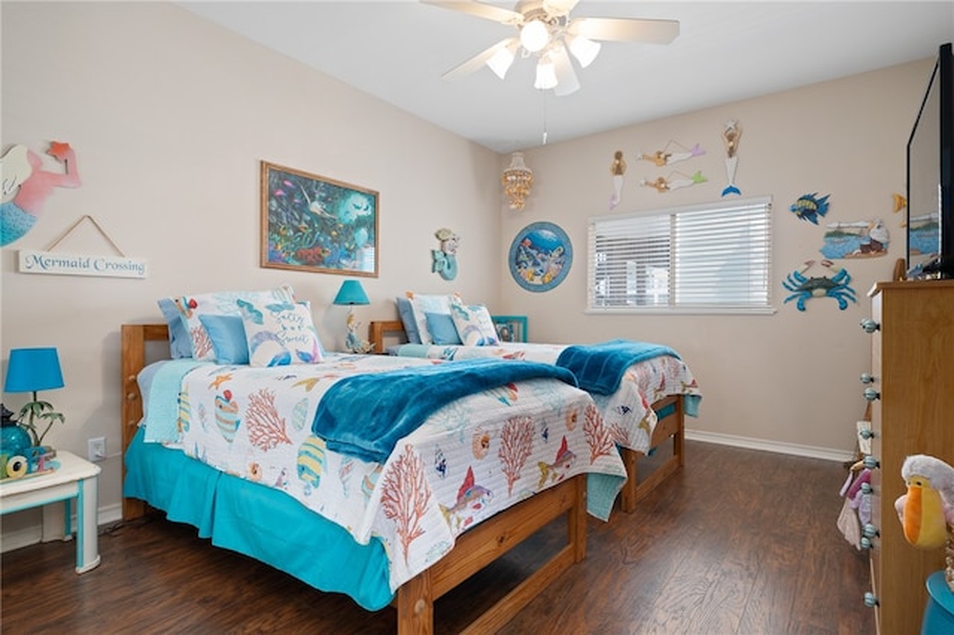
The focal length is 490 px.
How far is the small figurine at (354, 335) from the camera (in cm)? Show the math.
Opposite edges: (348, 315), (370, 353)
Actual span ≈ 31.3 cm
Span in the image = √((370 - 348)² + (353 - 315)²) = 44 px
Depth = focal length · actual span / span in the image = 490 · 31.3 / 44 = 348.6 cm
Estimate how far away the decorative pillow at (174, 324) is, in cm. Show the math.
Opposite edges: (168, 298), (183, 358)
Actual span ≈ 32.2 cm
Span in the image = √((183 - 168)² + (358 - 298)²) = 62 px
Depth = focal length · actual span / span in the image = 490 · 32.2 / 62 = 254.5 cm
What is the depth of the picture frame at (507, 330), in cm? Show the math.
Opposite edges: (491, 319), (528, 319)
Actual span ≈ 35.7 cm
Span in the image = 528 - 491 = 37 px
Depth = focal length · actual span / span in the image = 490 · 35.7 / 37 = 472.8 cm
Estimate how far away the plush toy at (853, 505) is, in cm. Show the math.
Opposite edges: (860, 460), (851, 546)
Actual span ≈ 36.5 cm
Span in the image = √((860 - 851)² + (546 - 460)²) = 86 px
Depth = focal length · actual span / span in the image = 490 · 36.5 / 86 = 208.0 cm
